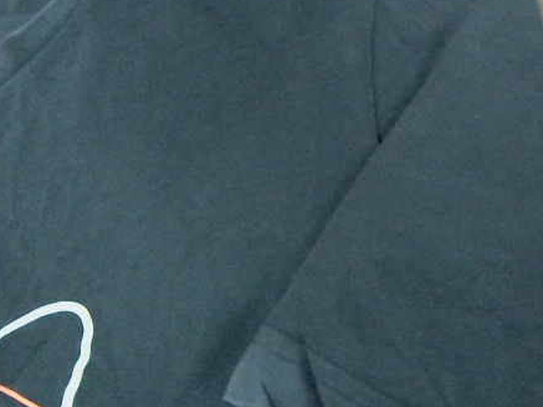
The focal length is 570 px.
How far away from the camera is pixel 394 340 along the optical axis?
0.174 metres

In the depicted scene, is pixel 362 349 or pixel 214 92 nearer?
pixel 362 349

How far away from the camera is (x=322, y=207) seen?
20.2 centimetres

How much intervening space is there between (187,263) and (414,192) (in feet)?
0.276

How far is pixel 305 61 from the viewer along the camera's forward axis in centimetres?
22.1

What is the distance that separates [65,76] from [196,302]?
0.116 metres

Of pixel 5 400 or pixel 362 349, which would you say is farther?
pixel 5 400

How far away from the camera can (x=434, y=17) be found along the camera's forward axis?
0.213 metres

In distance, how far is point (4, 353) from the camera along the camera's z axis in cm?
21.6

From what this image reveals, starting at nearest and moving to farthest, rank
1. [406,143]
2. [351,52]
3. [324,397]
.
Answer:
1. [324,397]
2. [406,143]
3. [351,52]

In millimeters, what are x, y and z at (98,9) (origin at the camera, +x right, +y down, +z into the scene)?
(-76, -85, 252)

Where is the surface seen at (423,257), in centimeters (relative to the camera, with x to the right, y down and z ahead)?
(4.8, 1.7, 18.1)

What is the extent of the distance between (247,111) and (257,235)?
50 millimetres

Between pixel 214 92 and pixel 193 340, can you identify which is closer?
pixel 193 340

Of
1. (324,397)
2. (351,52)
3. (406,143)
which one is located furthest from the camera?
(351,52)

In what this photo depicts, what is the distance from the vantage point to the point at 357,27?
220 millimetres

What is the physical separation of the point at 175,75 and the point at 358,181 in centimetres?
9.1

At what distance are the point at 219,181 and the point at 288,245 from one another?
0.121 ft

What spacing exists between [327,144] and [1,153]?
0.137m

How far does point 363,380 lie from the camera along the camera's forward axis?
172 millimetres

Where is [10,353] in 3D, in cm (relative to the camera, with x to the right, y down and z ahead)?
(-9.6, 5.5, 21.5)

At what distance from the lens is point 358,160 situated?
0.667 feet

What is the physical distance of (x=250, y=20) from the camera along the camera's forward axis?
233 millimetres
